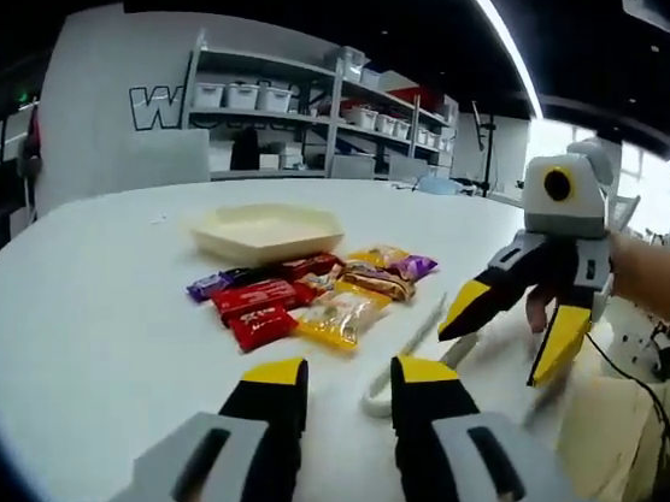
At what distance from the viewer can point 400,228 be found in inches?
19.06

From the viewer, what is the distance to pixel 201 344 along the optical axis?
149 millimetres

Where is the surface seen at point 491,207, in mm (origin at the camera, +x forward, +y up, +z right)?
(1035, 205, 740)

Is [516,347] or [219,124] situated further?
[219,124]

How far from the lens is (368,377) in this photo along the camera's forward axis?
0.463ft

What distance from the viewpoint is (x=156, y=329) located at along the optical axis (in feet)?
0.494

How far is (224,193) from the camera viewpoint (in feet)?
2.348

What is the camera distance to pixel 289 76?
2224 mm

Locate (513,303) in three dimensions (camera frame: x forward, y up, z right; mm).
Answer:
(148, -39, 129)

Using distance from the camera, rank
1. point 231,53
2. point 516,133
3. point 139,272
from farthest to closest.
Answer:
point 516,133 → point 231,53 → point 139,272

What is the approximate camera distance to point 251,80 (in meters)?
2.144

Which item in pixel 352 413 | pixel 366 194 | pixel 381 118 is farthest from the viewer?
pixel 381 118

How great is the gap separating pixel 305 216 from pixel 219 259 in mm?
176

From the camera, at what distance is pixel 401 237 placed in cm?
42.4

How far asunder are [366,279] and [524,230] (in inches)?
6.07

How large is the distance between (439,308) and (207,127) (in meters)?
2.676

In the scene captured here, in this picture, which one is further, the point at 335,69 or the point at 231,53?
the point at 335,69

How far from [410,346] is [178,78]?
286.8cm

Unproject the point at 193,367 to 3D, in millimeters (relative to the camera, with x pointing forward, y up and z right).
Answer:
(128, -72, -88)

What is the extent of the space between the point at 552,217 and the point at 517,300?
71mm

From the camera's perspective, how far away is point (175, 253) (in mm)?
279

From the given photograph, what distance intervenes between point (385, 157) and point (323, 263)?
3.607 meters

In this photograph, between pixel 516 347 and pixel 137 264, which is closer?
pixel 516 347
